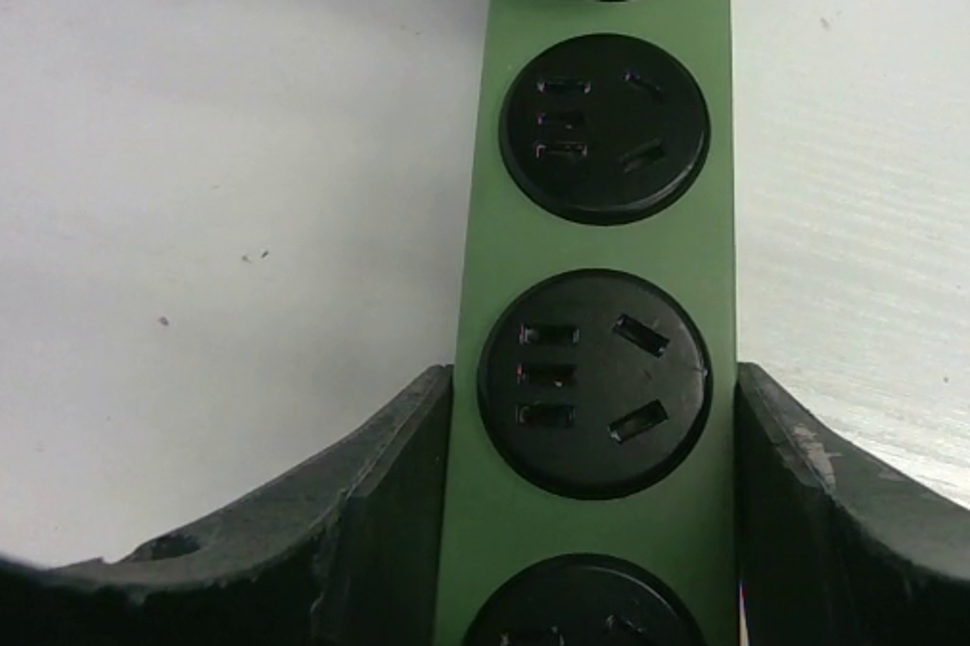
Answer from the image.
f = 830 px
I need to move sideways to line up with the unheld green strip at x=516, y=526, and the move is 1 centimeter left.
